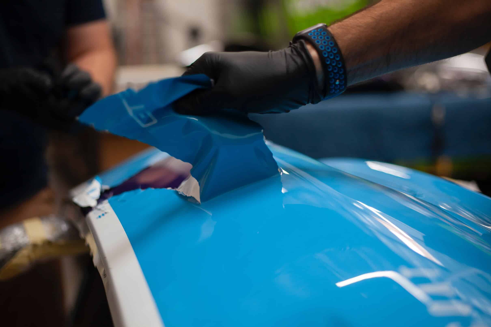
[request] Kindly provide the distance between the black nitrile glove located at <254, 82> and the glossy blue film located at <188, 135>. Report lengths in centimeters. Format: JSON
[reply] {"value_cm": 7.7}
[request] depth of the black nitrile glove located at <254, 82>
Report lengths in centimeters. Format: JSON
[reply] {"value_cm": 37.5}
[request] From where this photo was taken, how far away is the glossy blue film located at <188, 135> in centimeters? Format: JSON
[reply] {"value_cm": 37.1}
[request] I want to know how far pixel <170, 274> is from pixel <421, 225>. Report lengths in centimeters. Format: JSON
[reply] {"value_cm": 20.9}
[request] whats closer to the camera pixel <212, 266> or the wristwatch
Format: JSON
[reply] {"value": "pixel <212, 266>"}
